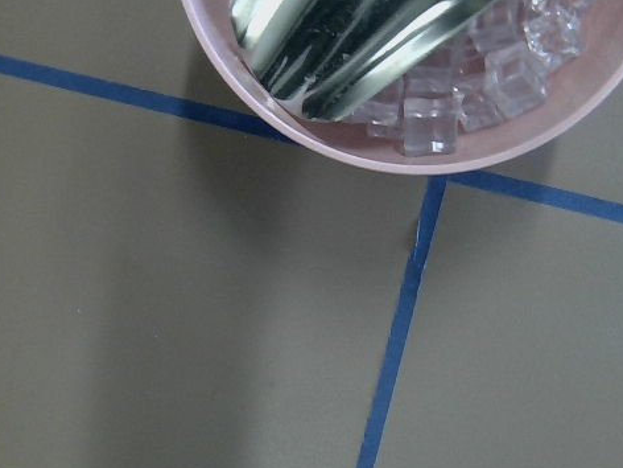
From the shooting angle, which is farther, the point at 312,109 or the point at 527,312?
the point at 527,312

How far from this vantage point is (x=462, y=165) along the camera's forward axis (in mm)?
246

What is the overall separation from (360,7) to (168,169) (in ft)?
0.462

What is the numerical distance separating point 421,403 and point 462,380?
0.027 metres

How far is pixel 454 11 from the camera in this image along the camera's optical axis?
10.17 inches

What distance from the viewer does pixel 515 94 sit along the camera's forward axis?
28.7 cm

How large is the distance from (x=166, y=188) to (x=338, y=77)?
0.408ft

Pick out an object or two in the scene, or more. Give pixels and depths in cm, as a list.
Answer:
- metal scoop (367, 13): 26.8 cm

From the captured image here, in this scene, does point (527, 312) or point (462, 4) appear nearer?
point (462, 4)

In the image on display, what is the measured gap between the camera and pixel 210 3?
0.890 ft

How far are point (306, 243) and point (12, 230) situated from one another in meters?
0.168

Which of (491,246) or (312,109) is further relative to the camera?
(491,246)

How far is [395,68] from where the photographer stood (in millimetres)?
265

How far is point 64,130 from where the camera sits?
1.130ft

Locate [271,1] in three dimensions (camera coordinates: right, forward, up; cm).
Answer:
(-1.8, 27.0, 10.1)

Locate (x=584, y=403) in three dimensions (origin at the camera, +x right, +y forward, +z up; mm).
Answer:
(153, 340, -95)

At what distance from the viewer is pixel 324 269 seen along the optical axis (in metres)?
0.342

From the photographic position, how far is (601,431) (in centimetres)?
34.0
